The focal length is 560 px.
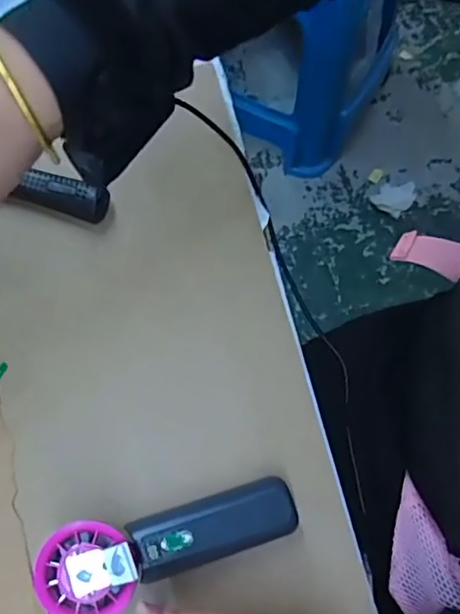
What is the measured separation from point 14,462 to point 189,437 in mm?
121

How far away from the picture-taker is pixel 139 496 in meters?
0.36

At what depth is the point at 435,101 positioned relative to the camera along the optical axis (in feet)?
4.38

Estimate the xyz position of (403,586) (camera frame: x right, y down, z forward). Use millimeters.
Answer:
(128, 212, 401)

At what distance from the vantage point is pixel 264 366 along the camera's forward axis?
40.6 centimetres

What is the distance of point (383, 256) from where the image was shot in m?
1.20

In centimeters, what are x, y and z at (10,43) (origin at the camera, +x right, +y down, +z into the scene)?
(-10.3, -11.7, 26.7)

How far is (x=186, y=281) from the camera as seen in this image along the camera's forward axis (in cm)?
40.9

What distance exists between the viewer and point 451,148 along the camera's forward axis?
1301 mm

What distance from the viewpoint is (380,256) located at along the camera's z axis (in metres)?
1.20

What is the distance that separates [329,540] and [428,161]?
109.1 centimetres

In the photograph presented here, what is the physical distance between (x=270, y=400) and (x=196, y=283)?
0.330 ft

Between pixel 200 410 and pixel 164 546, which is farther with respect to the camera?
pixel 200 410

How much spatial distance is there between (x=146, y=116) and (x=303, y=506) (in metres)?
0.26

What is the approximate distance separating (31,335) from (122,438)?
97 millimetres

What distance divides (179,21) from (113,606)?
0.30 metres

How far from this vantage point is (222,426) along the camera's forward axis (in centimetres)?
38.9

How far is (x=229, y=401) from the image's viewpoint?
1.302 ft

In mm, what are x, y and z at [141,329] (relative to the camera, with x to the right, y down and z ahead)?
(-66, 20, 399)
